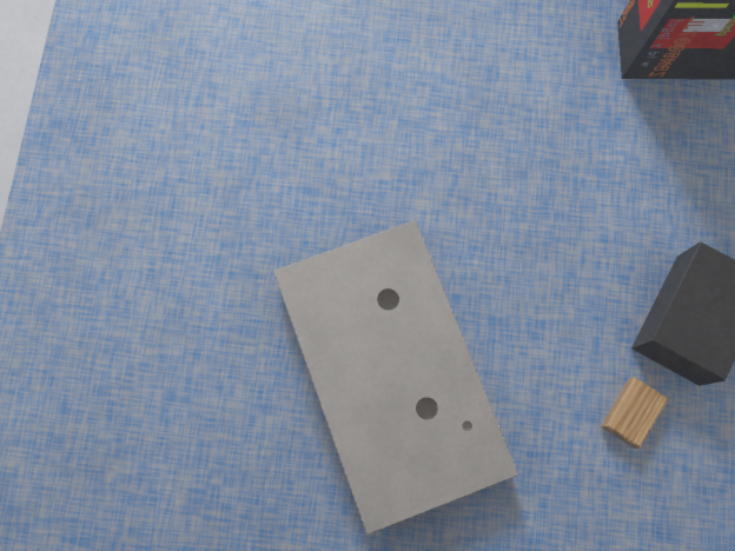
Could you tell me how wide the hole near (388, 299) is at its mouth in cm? 1.5
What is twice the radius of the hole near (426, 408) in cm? 1.5
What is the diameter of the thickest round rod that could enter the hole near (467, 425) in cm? 0.7
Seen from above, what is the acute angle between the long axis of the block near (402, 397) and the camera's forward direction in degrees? 18
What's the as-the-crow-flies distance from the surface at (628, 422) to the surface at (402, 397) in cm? 15.1
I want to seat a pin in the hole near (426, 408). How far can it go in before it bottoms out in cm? 1.1
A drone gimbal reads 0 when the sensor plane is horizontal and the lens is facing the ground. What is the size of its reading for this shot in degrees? 13
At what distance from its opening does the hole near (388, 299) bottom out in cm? 1.1
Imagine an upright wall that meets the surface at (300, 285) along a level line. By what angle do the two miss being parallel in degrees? 90
